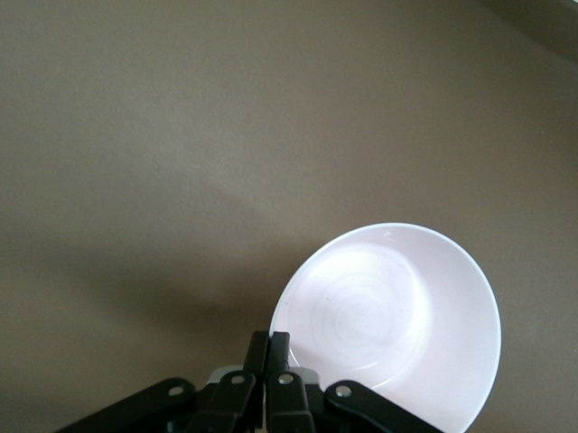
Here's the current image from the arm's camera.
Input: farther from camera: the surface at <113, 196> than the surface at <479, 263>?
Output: nope
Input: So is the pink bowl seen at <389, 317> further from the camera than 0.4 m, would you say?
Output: nope
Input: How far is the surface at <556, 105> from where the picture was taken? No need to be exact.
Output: Roughly 0.33 m from the viewpoint.
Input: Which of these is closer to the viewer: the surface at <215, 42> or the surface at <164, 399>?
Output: That's the surface at <164, 399>.
